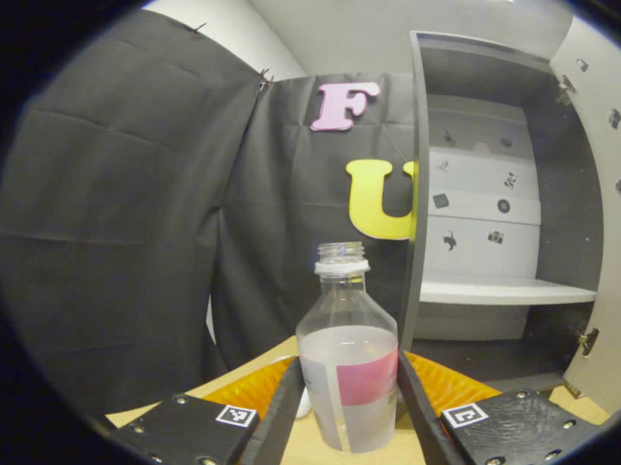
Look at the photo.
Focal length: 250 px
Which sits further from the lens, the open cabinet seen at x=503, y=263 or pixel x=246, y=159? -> pixel x=246, y=159
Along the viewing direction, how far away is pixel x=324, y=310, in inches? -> around 4.8 in
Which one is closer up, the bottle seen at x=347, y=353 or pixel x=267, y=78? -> the bottle seen at x=347, y=353
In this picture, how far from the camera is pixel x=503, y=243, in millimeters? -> around 478 mm
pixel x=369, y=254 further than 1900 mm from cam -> no
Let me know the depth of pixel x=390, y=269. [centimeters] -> around 76.5 cm
